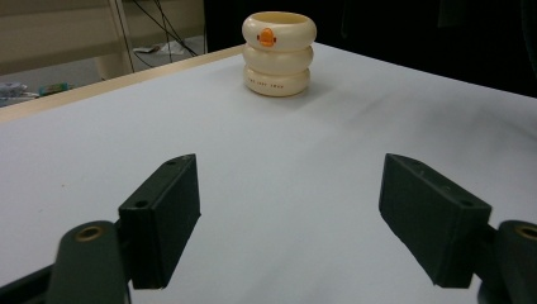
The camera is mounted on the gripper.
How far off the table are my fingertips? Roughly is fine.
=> To bring its tips level with the table, the hand must descend 11 centimetres.
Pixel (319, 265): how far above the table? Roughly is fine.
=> Measured up from the table, pixel (319, 265) is at 0 centimetres.
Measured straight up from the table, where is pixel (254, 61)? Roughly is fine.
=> Pixel (254, 61) is 5 centimetres above the table.
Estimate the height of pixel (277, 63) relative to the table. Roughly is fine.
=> Measured up from the table, pixel (277, 63) is at 5 centimetres.
